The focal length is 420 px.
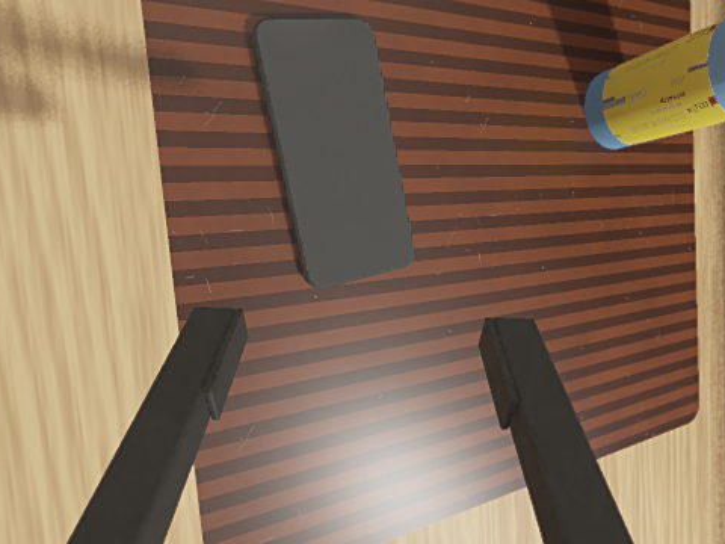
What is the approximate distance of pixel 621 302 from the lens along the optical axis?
340 mm

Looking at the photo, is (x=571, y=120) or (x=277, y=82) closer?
(x=277, y=82)

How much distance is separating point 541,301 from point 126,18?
30.3 cm

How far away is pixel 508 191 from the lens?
29.2 centimetres

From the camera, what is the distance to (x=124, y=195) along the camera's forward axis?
0.205 meters

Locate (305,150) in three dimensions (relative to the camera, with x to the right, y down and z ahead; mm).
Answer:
(-31, -66, 228)

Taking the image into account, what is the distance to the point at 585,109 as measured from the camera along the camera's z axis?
0.316m

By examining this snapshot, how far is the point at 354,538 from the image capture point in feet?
0.843

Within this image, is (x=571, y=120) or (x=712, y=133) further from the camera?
(x=712, y=133)

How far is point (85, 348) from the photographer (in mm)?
201

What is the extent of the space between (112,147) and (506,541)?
0.356 metres

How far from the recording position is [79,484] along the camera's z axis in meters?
0.202

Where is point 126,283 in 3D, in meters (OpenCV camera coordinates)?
(-0.115, 0.005, 0.206)

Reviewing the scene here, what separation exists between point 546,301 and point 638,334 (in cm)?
10.9

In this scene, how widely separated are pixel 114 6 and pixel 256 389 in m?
0.202

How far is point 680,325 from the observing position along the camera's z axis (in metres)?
0.370

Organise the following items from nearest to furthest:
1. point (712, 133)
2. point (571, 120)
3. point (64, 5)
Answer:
point (64, 5) < point (571, 120) < point (712, 133)
